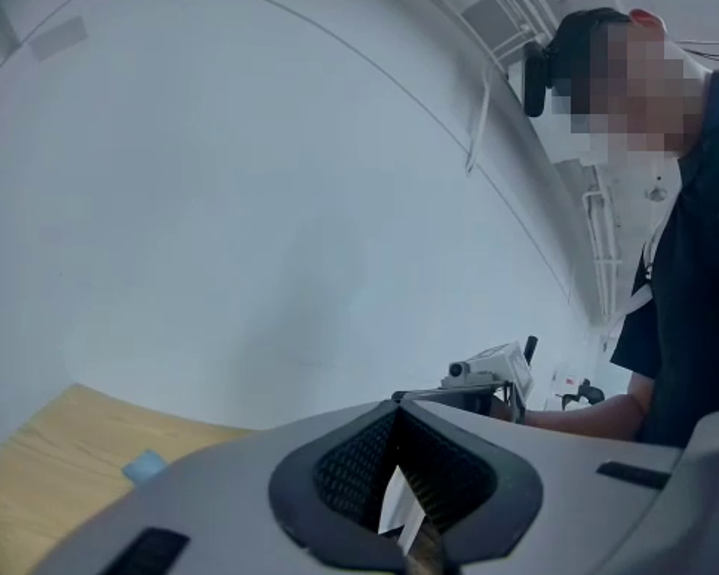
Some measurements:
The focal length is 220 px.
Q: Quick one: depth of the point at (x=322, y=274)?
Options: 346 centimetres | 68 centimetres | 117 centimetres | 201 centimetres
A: 68 centimetres
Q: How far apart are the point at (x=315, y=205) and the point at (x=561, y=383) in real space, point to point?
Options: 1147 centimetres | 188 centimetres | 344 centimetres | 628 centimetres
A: 344 centimetres
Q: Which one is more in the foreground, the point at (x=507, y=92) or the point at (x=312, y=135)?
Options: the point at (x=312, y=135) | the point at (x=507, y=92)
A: the point at (x=312, y=135)
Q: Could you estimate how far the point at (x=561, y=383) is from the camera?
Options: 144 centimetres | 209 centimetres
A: 209 centimetres
